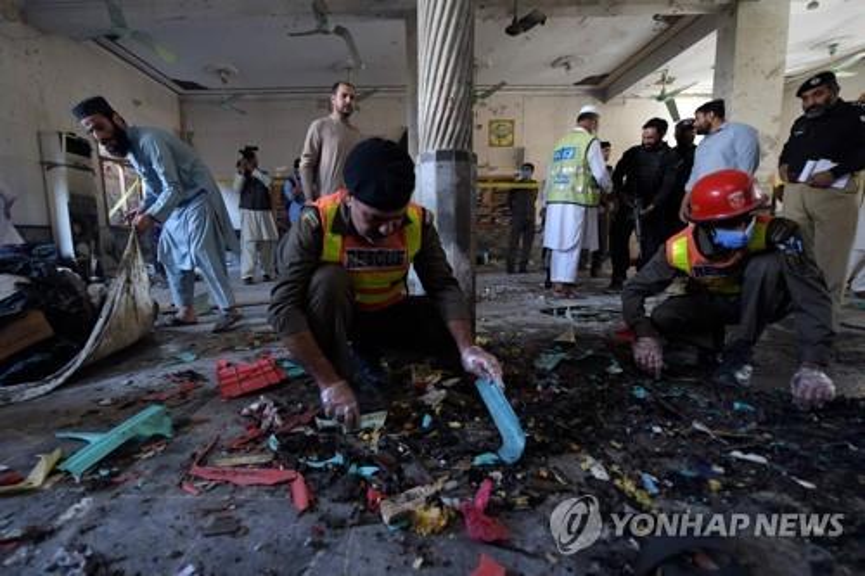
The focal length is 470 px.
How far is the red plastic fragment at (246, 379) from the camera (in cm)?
224.0
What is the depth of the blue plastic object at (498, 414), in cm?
151.9
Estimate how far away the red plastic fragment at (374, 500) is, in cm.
130.4
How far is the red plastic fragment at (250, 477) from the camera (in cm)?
144.6
